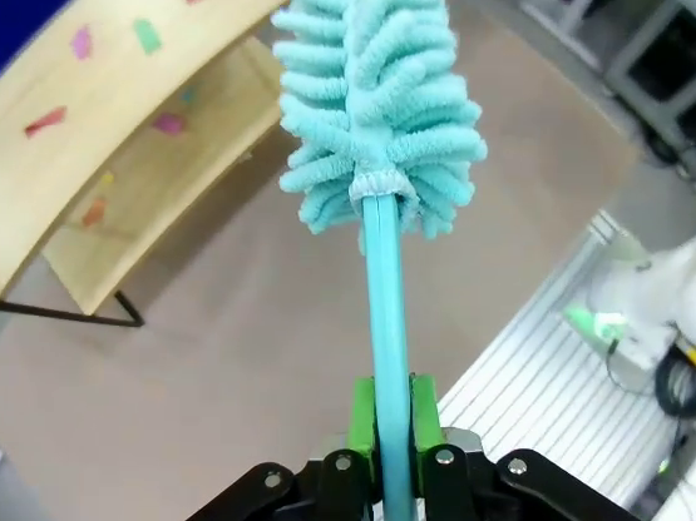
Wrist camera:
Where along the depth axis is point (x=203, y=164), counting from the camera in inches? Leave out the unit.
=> 20.6
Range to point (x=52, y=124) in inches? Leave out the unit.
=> 13.3
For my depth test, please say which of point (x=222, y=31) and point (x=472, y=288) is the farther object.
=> point (x=472, y=288)
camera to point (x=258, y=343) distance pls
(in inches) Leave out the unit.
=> 25.4
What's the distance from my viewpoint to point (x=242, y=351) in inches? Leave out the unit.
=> 25.3
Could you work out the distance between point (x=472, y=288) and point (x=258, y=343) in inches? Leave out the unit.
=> 12.7
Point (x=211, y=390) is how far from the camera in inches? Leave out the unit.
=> 24.9
